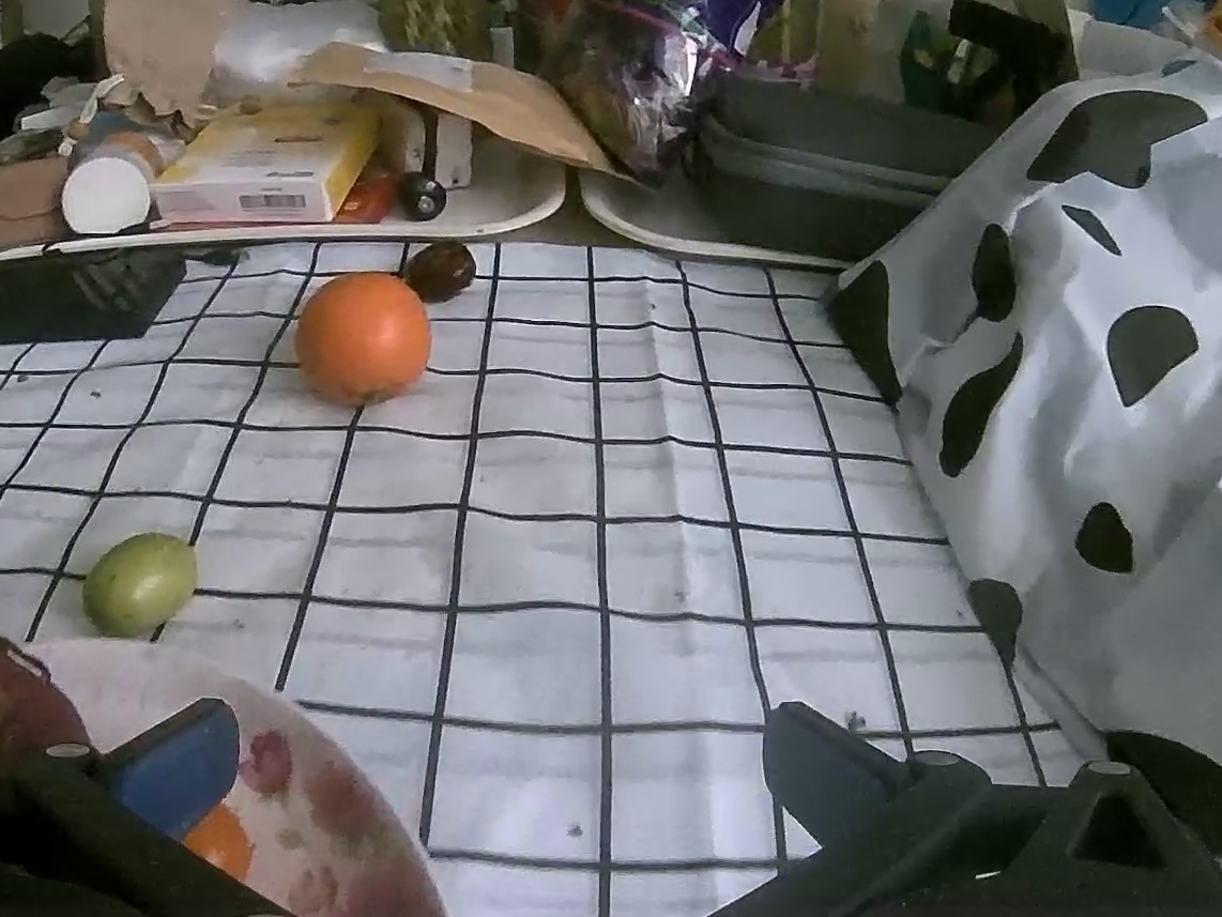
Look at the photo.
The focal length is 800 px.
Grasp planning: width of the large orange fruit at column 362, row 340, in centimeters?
5.1 centimeters.
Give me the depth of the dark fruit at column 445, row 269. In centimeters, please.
35.4 centimeters.
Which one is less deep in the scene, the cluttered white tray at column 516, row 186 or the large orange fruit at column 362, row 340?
The large orange fruit.
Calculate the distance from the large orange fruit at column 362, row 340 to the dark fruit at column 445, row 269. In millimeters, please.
90 millimeters.
